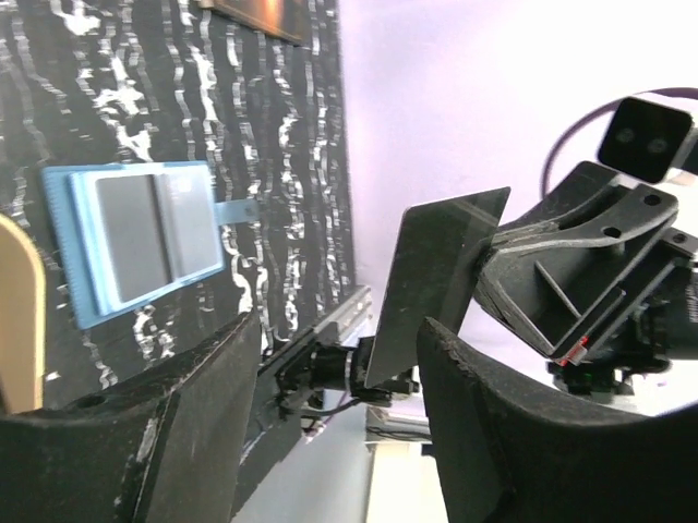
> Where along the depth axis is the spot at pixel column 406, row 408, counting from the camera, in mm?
859 mm.
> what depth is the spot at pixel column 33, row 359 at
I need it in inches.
8.2 in.
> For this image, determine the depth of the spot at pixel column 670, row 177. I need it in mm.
236 mm.
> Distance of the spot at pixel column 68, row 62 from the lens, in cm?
26.7 cm.
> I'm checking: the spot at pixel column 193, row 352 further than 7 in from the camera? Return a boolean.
False
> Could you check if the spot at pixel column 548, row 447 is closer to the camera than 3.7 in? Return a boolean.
True
